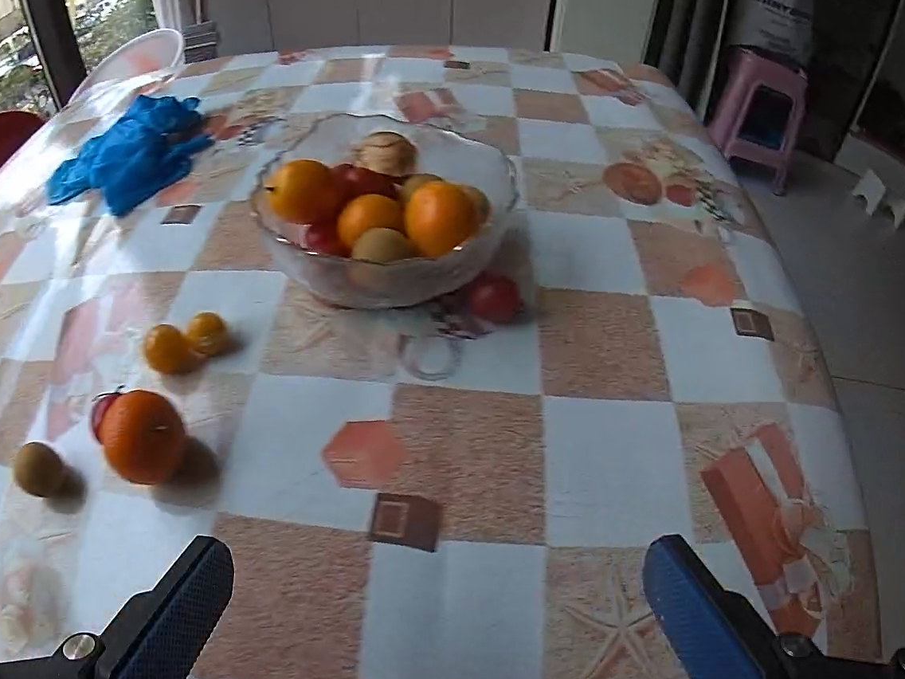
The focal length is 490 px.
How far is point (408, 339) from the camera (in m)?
0.220
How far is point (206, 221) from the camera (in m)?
0.266
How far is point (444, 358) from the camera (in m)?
0.214
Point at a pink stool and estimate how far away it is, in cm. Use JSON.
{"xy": [751, 71], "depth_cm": 97.2}
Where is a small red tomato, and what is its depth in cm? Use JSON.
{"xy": [495, 301], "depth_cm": 21.3}
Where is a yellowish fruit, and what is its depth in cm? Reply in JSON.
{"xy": [379, 244], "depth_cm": 19.2}
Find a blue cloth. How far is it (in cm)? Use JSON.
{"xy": [140, 154], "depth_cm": 27.4}
